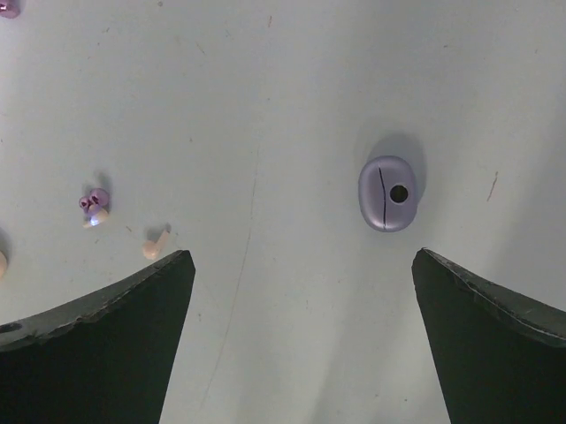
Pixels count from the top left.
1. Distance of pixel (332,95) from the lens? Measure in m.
0.330 meters, roughly.
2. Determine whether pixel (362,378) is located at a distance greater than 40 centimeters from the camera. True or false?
false
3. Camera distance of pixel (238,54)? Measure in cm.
That's 34.3 centimeters.
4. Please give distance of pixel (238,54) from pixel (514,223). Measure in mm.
Approximately 282 millimeters.
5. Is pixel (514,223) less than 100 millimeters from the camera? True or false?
false
